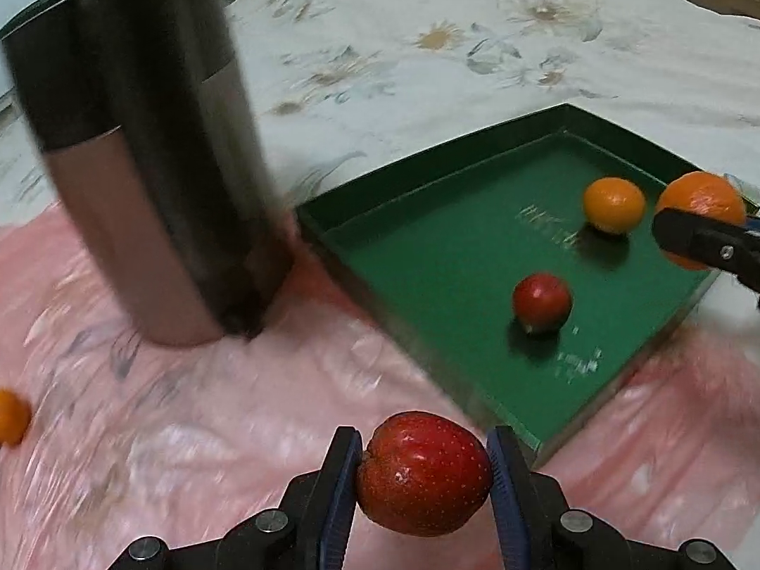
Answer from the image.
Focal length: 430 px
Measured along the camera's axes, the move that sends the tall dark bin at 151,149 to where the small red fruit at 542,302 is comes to 15.9 cm to the right, 5.1 cm down and 9.2 cm forward.
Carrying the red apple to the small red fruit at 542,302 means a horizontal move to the right in the frame.
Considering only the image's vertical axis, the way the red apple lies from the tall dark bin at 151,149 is down.
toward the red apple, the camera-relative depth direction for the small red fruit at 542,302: closer
